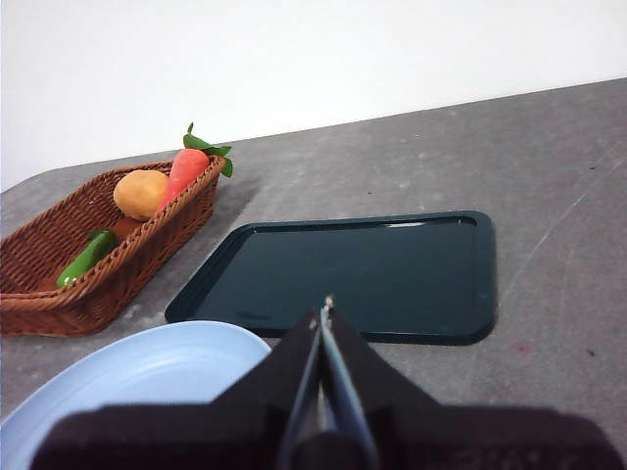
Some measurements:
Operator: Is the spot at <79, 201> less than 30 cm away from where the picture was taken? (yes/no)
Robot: no
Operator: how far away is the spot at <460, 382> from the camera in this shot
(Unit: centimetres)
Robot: about 26.3 cm
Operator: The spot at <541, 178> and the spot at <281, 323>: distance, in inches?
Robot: about 11.7 in
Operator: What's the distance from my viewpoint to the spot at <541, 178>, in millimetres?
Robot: about 443 mm
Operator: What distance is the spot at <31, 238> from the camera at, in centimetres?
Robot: about 48.2 cm
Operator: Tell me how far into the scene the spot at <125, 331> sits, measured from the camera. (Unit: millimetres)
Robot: about 386 mm
